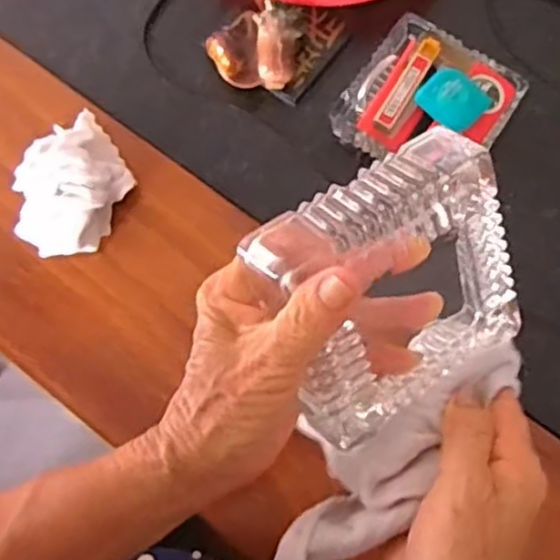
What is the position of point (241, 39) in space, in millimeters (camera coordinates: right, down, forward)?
(-33, -204, 601)

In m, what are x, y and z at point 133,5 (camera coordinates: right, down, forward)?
(-0.131, -0.244, 0.634)

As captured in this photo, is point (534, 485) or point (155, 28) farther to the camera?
point (155, 28)

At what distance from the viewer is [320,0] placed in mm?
592

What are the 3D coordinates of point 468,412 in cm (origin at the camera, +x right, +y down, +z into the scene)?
(8.6, 5.9, 33.6)

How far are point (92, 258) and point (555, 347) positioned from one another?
36.4 centimetres

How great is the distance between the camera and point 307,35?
1.996 ft

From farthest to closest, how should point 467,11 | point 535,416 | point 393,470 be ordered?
point 467,11
point 535,416
point 393,470

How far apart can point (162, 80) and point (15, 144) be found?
0.415 feet

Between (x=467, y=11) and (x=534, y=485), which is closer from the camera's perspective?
(x=534, y=485)

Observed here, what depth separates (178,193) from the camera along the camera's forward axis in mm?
600

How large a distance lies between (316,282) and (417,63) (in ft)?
1.056

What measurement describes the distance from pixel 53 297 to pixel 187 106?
0.186m

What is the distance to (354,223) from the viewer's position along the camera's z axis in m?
0.311

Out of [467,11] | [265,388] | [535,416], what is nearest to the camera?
[265,388]

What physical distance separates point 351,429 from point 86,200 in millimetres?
297

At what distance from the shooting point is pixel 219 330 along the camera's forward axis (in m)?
0.323

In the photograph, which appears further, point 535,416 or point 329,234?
point 535,416

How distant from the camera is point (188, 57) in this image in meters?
0.620

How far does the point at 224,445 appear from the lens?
0.310 meters

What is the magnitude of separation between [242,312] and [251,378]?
0.107 feet

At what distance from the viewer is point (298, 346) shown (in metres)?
0.293

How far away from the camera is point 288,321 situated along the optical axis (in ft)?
0.956
